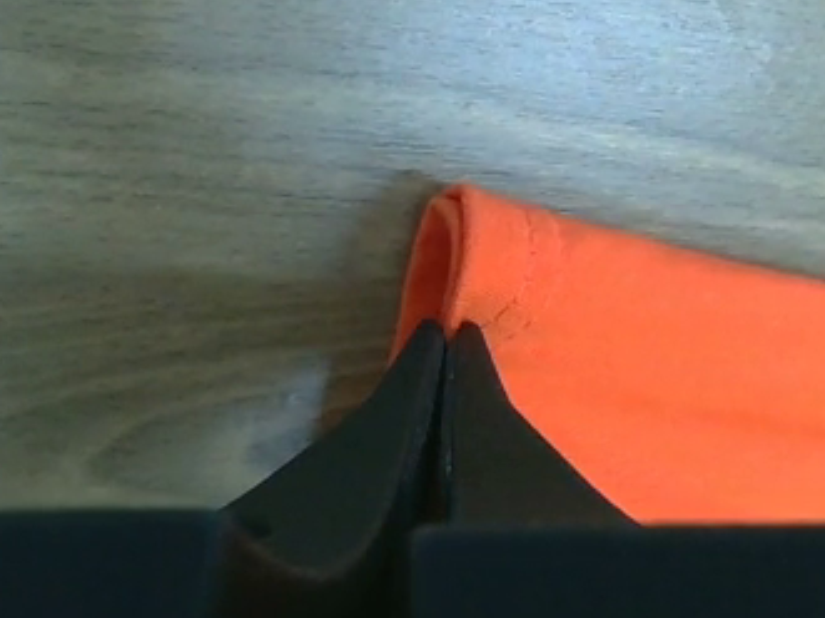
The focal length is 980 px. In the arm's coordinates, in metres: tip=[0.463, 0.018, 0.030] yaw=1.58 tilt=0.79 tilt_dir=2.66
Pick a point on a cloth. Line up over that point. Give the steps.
Cloth: pixel (716, 389)
Spot straight below the gripper: (420, 307)
Gap right in the image: about 0.062 m
Gap up in the image: about -0.025 m
Image right, in the arm's axes = (cos(yaw), sin(yaw)) = (cos(1.58), sin(1.58)) = (-0.009, 1.000)
Image up, in the arm's axes = (-sin(yaw), cos(yaw)) = (-1.000, -0.009)
Move = gap right * image right + gap up * image up = 0.062 * (-0.009, 1.000) + (-0.025) * (-1.000, -0.009) = (0.024, 0.062) m
Target = tip + move = (0.463, 0.018) + (0.024, 0.062) = (0.487, 0.080) m
Length of the move = sqrt(0.024^2 + 0.062^2) = 0.066 m
Lined up before the move (within 0.02 m)? 0.066 >= 0.02, so no
